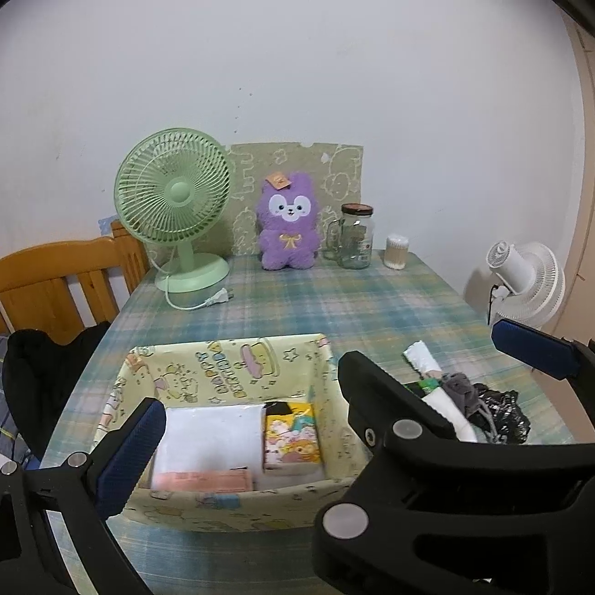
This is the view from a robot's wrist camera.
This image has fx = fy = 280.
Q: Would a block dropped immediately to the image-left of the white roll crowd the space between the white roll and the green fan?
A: yes
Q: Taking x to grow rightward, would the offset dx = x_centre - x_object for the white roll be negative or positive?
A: negative
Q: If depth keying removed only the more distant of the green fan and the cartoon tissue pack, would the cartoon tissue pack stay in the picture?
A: yes
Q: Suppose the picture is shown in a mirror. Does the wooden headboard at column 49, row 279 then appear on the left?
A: no
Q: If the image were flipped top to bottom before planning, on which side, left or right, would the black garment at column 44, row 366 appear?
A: left
